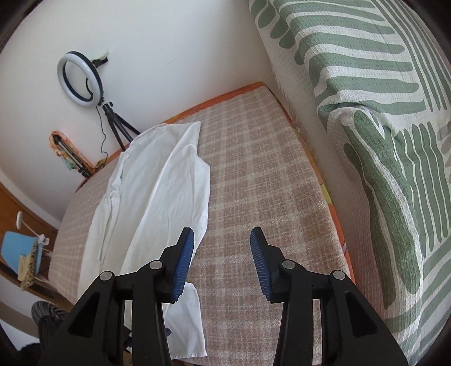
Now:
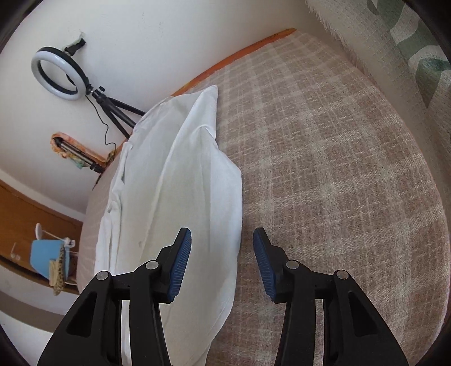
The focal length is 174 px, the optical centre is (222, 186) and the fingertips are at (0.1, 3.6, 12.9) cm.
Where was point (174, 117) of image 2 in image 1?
[168, 139]
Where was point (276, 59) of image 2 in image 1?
[241, 108]
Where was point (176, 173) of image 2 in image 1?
[169, 176]
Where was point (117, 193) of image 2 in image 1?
[117, 186]
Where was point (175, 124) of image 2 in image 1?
[169, 143]
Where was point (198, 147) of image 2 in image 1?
[188, 156]
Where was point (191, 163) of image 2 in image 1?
[182, 168]
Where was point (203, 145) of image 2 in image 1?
[191, 155]
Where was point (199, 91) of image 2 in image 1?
[188, 123]
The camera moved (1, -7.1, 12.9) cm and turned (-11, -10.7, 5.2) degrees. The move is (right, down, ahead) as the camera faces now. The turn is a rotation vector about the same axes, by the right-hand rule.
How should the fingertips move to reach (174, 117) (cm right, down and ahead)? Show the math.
In image 1: (168, 139)
Lens distortion: too large to triangulate
Depth ≈ 30.1 cm
Right of the camera ≈ -9.0 cm
Down from the camera ≈ -13.0 cm
Offset = (right, down, depth) - fingertips = (-9.0, -13.0, 30.1) - (0.1, 3.6, 12.9) = (-9.1, -16.6, 17.2) cm
Between the fingers? no
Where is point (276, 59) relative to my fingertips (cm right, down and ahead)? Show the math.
In image 1: (241, 108)
Lens distortion: too large to triangulate
Depth ≈ 20.4 cm
Right of the camera ≈ 8.3 cm
Down from the camera ≈ -19.5 cm
Offset = (right, down, depth) - fingertips = (8.3, -19.5, 20.4) - (0.1, 3.6, 12.9) = (8.2, -23.1, 7.5) cm
Between the fingers? no
